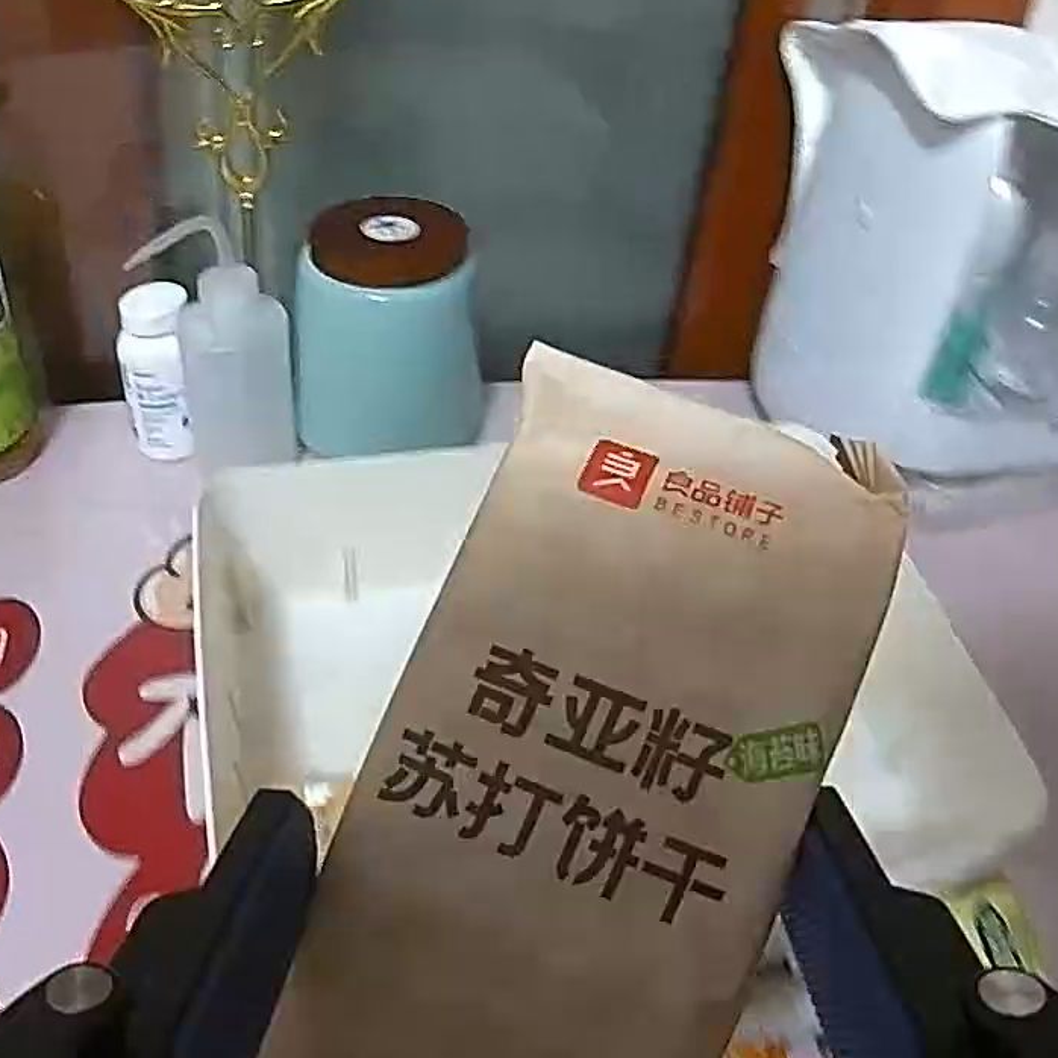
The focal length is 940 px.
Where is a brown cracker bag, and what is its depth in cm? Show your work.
Pixel: (600, 790)
Opposite edges: (365, 752), (775, 905)
Apparent span = √((775 - 365)² + (905 - 752)²) = 438 px
True span ≈ 5.5 cm
Depth = focal length × true span / apparent span = 940 × 5.5 / 438 = 11.8 cm
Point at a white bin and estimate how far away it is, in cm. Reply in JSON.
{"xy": [294, 593], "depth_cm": 46.1}
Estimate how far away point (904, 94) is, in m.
0.39
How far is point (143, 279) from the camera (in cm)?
54.2
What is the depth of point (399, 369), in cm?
48.9
